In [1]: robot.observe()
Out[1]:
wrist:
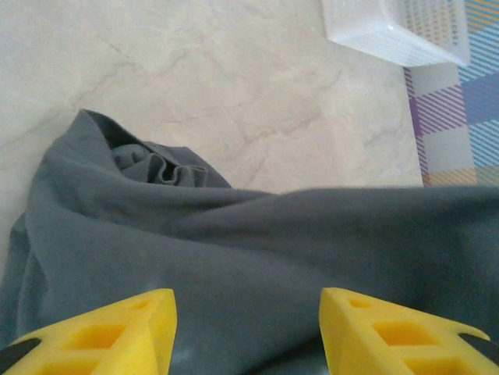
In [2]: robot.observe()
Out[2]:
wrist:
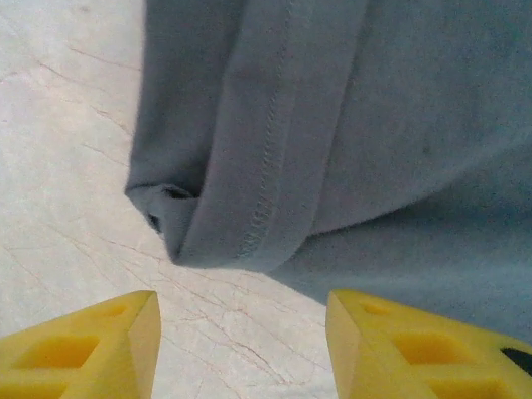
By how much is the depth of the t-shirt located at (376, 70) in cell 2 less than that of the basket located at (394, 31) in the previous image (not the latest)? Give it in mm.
267

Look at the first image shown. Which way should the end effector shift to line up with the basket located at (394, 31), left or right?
right

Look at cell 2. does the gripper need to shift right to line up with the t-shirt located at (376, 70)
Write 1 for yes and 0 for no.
1

